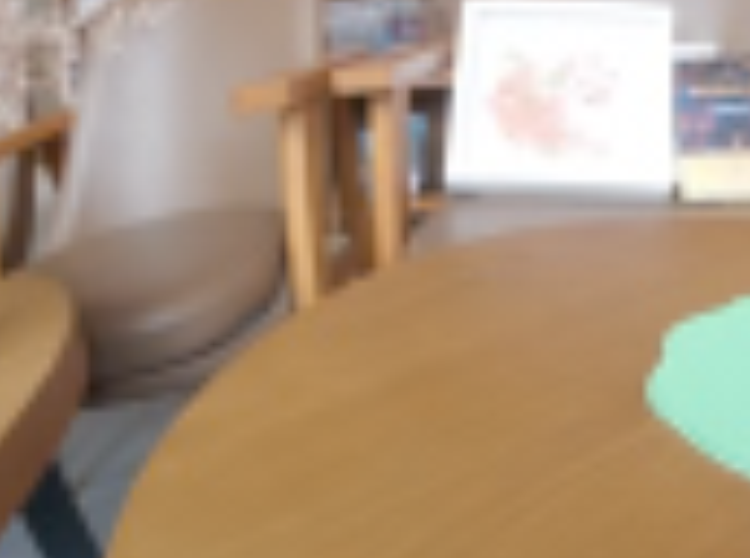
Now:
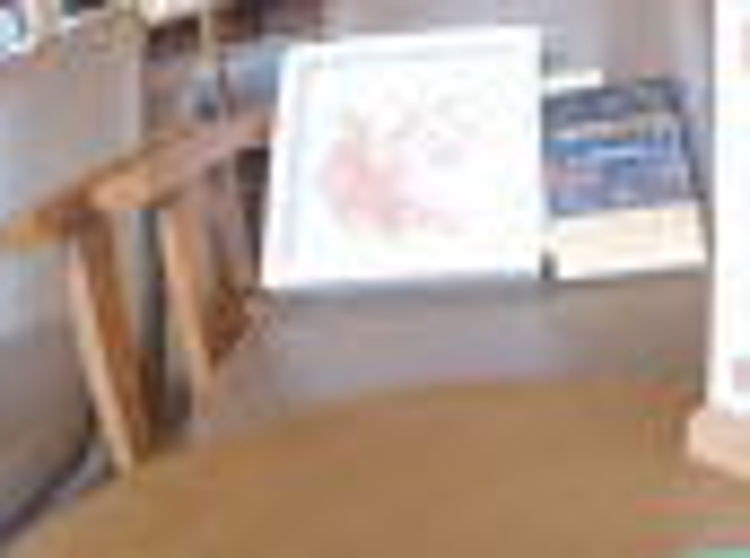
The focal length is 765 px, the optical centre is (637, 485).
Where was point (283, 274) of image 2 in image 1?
[462, 171]
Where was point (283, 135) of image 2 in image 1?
[463, 64]
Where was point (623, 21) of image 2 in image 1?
[736, 8]
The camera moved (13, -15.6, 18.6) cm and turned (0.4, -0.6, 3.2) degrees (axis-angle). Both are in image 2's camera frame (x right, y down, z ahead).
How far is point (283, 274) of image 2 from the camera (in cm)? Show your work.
In image 1: (462, 171)
Lens distortion: too large to triangulate
Estimated depth ~ 70.9 cm
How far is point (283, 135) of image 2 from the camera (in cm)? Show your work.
In image 1: (463, 64)
Lens distortion: too large to triangulate
Estimated depth ~ 69.5 cm
